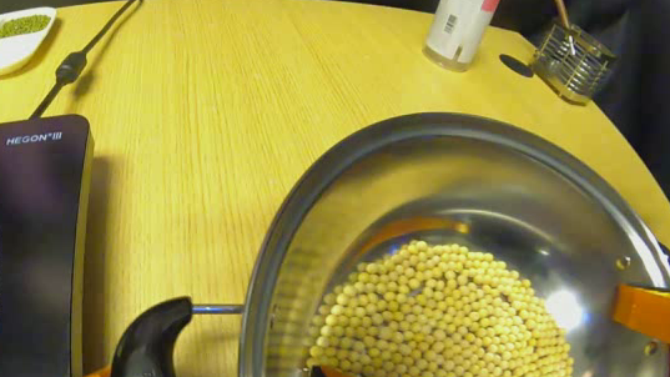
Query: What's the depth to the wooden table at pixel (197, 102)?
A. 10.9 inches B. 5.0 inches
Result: A.
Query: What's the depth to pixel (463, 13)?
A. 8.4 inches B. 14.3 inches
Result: B.
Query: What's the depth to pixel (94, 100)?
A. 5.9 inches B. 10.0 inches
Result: B.
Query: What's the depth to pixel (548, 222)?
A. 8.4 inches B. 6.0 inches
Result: A.
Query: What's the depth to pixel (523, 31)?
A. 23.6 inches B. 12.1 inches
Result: A.
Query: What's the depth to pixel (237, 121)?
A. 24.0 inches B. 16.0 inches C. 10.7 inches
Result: C.
